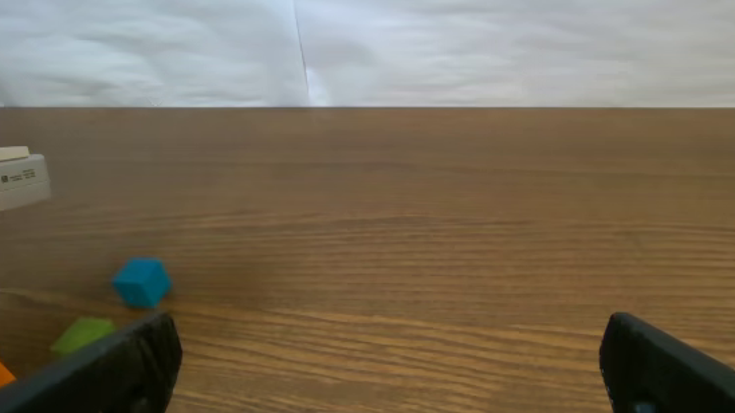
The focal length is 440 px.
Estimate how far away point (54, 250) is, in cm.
41.1
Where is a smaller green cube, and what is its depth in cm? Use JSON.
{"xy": [90, 329], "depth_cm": 28.9}
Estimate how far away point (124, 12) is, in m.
0.619
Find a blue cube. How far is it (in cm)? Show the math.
Position in the image: (141, 282)
Endpoints: (125, 302), (161, 261)
Size in pixels = sqrt((161 - 125)^2 + (302 - 261)^2) = 55 px
Real size: about 4.1 cm
Distance = focal length * real size / size in pixels = 440 * 4.1 / 55 = 32.8 cm
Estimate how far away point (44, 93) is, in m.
0.717
